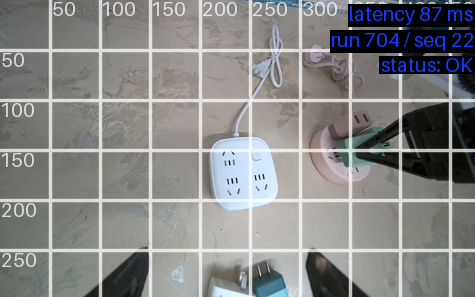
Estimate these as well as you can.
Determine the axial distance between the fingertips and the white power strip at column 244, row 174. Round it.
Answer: Roughly 14 cm.
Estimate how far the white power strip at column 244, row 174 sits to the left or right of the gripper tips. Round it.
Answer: Right: 3 cm.
